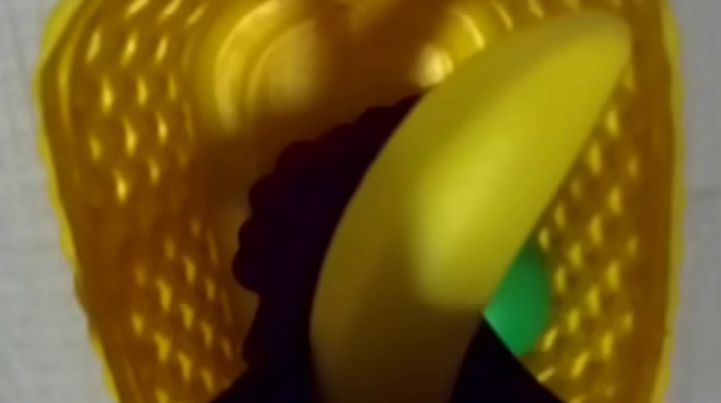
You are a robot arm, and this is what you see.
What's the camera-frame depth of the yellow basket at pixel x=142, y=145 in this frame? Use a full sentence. From where the picture was taken, the yellow basket at pixel x=142, y=145 is about 182 millimetres away.
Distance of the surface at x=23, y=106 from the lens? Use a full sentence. The distance from the camera to the surface at x=23, y=106 is 237 millimetres.
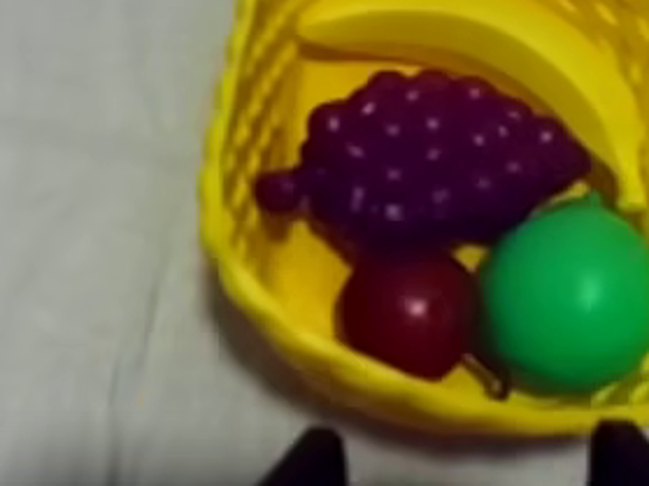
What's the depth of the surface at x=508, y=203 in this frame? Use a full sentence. From where the picture was taken, the surface at x=508, y=203 is about 307 millimetres away.
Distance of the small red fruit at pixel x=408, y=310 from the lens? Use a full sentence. The distance from the camera to the small red fruit at pixel x=408, y=310 is 291 millimetres.
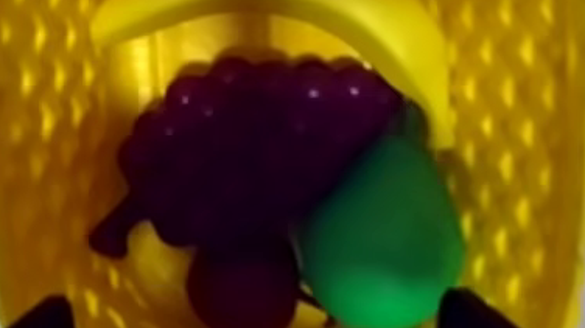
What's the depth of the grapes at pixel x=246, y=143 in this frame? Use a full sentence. From where the picture was taken, the grapes at pixel x=246, y=143 are about 212 millimetres away.
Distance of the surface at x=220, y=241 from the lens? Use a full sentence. The distance from the camera to the surface at x=220, y=241 is 222 millimetres.
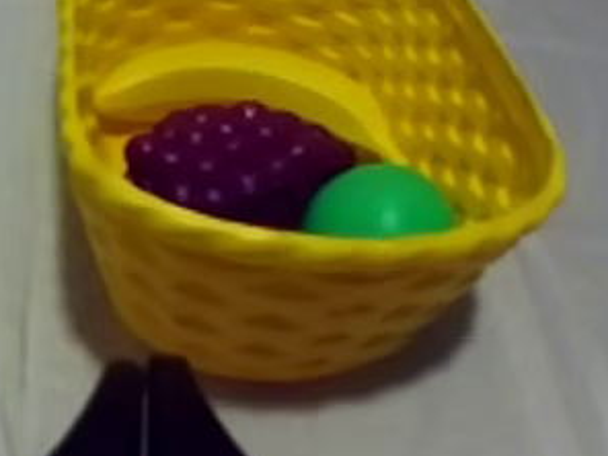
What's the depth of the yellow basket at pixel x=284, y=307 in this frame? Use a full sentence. From where the picture was taken, the yellow basket at pixel x=284, y=307 is about 246 millimetres away.
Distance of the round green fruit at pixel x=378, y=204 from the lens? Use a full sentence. The distance from the camera to the round green fruit at pixel x=378, y=204 is 309 millimetres.
